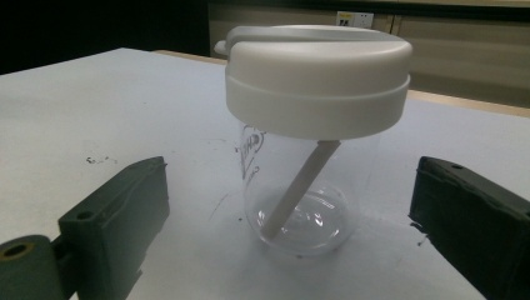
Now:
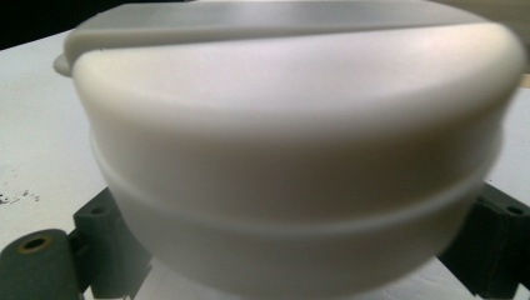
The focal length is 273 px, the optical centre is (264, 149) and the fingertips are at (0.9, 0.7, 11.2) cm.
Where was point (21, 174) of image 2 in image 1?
[101, 145]
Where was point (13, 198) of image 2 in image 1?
[98, 160]
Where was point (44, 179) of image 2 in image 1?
[119, 149]
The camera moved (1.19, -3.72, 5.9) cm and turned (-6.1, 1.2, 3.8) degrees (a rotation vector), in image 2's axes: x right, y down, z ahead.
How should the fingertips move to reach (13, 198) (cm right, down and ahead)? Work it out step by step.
Same point in image 1: (98, 160)
Lens distortion: small
With the camera's turn undone = (98, 160) rotated by (6.1, -1.2, -3.8) degrees = (90, 142)
Shift in x = 90 - 13 = 77 px
Pixels from centre = 90 - 264 = -174 px
Depth = (focal length * move right - pixels from centre * move ahead) / shift = (273 * 1.19 - (-174) * 5.9) / 77 = (324.87 - (-1026.6)) / 77 = 1351.47 / 77 = 17.6 cm
Right of the camera ~ -16.4 cm
Down from the camera ~ 3.2 cm
Offset = (right, down, depth) - fingertips = (-16.4, 3.2, 17.6) - (0.9, 0.7, 11.2) = (-17.3, 2.5, 6.4) cm
Between the fingers? no
